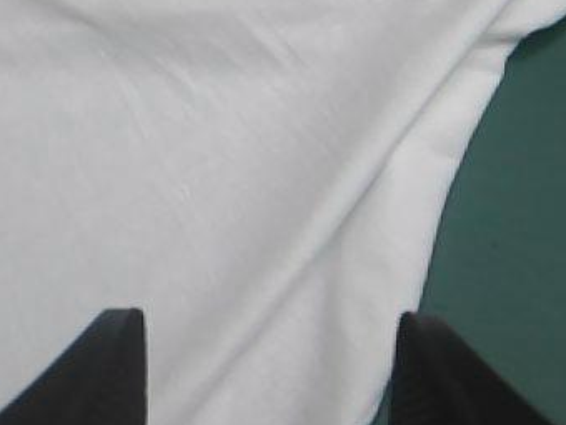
The gap from the gripper tips to the T-shirt at column 94, row 124 is around 30.8cm.
